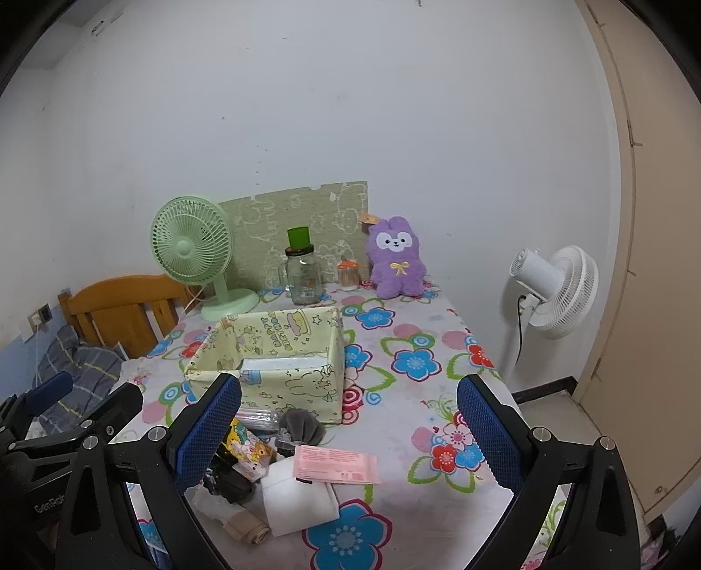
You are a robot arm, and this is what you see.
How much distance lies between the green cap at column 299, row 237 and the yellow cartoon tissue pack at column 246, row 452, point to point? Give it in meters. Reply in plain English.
Between the green cap at column 299, row 237 and the yellow cartoon tissue pack at column 246, row 452, the distance is 0.480 meters.

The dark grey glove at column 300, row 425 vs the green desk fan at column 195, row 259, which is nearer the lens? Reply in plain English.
When the dark grey glove at column 300, row 425 and the green desk fan at column 195, row 259 are compared by distance to the camera, the closer is the dark grey glove.

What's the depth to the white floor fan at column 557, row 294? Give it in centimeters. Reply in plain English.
Looking through the camera, the white floor fan at column 557, row 294 is about 58.5 centimeters away.

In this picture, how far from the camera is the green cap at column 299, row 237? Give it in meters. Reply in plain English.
In this image, the depth of the green cap at column 299, row 237 is roughly 0.611 meters.

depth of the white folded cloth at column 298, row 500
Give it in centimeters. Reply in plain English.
The depth of the white folded cloth at column 298, row 500 is 20.7 centimeters.

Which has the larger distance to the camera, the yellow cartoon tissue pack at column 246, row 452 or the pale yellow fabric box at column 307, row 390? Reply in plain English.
Ranking the yellow cartoon tissue pack at column 246, row 452 and the pale yellow fabric box at column 307, row 390 by depth, the farther comes out as the pale yellow fabric box.

